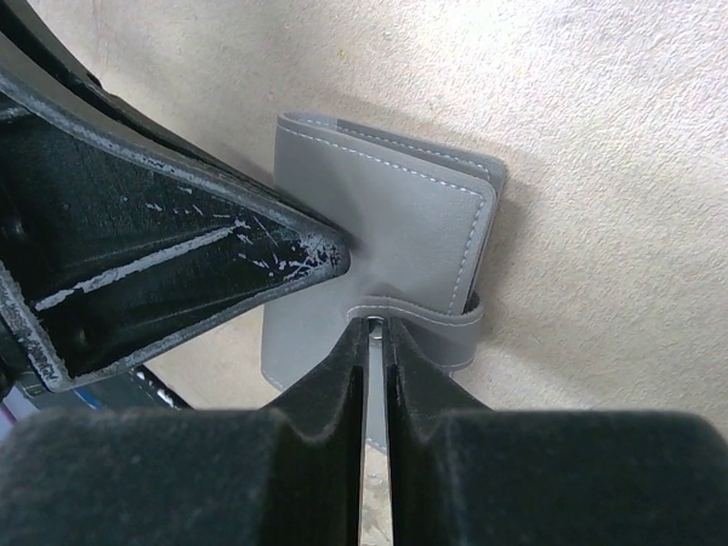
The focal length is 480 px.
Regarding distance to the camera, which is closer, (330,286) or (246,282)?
(246,282)

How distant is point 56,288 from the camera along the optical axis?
11.5 cm

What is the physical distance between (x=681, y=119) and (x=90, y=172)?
14.0cm

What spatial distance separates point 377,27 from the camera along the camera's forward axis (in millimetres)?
143

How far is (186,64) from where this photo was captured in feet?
0.620

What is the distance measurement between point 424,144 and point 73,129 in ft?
0.300

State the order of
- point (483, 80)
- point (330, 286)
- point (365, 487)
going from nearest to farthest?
point (483, 80) < point (330, 286) < point (365, 487)

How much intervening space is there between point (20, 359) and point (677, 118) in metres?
0.165

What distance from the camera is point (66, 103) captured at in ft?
0.330

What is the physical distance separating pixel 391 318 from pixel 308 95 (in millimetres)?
82

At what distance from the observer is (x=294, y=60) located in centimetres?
16.2

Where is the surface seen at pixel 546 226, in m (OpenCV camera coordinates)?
(0.052, -0.013, 0.135)

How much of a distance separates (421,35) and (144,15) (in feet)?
0.404

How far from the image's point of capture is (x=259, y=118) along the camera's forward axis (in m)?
0.178

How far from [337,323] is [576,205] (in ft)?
0.278

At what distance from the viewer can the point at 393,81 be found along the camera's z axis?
14.6 centimetres

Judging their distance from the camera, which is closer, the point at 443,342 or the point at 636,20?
the point at 636,20

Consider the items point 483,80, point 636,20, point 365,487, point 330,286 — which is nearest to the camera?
point 636,20

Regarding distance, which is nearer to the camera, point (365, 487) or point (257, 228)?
point (257, 228)

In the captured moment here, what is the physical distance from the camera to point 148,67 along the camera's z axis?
0.200 meters

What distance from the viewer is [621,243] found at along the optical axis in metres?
0.126

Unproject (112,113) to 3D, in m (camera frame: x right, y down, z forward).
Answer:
(-0.065, -0.041, 0.123)

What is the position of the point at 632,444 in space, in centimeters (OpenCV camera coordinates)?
(1.9, 1.2, 3.2)
